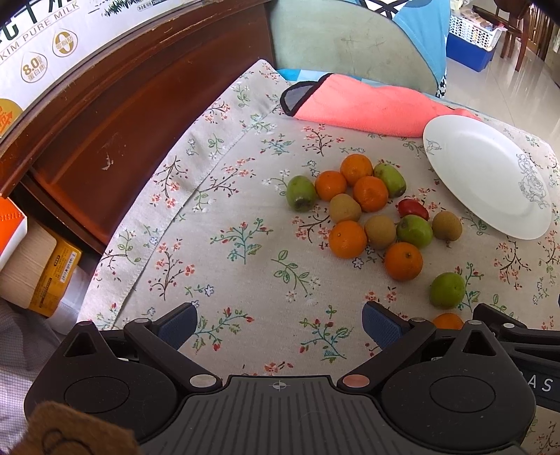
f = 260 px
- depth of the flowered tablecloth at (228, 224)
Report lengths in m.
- 0.25 meters
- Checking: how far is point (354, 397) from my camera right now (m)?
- 0.05 meters
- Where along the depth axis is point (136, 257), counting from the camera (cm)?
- 24 centimeters
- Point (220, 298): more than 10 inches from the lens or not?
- no
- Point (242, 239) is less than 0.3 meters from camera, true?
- yes
